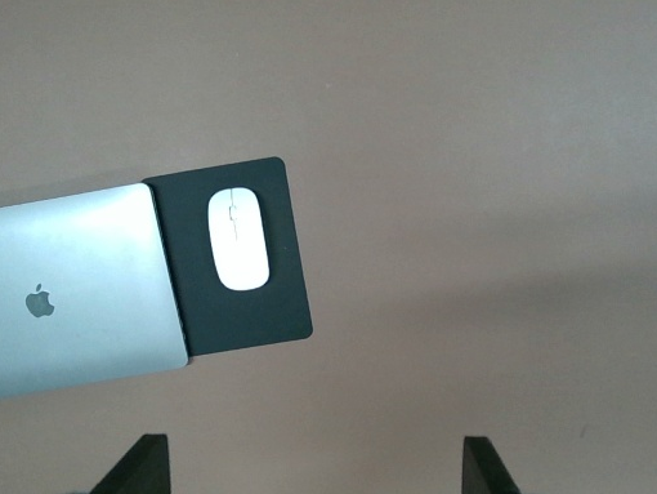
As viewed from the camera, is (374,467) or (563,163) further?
(374,467)

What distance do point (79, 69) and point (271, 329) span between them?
0.350 m

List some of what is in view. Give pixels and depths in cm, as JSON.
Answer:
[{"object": "mouse", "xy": [240, 239], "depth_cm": 56.0}]

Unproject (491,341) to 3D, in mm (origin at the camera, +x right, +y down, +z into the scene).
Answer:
(192, 111, 574)

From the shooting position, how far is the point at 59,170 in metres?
0.562

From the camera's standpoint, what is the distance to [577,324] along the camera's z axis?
0.571 metres

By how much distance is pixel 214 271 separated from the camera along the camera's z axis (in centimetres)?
56.9

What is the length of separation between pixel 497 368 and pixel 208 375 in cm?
34.2

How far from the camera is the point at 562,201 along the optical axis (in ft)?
1.828

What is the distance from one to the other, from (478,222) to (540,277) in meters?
0.098

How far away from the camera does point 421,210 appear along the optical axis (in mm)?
560

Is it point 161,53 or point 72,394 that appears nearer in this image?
point 161,53

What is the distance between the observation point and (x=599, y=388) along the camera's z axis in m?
0.579

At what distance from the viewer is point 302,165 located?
1.829 feet

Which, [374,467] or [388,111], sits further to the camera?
[374,467]

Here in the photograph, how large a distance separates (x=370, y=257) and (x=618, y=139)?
0.307m

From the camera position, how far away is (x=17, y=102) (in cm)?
55.5

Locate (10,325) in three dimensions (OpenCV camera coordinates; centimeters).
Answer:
(-36.0, 9.0, 57.2)
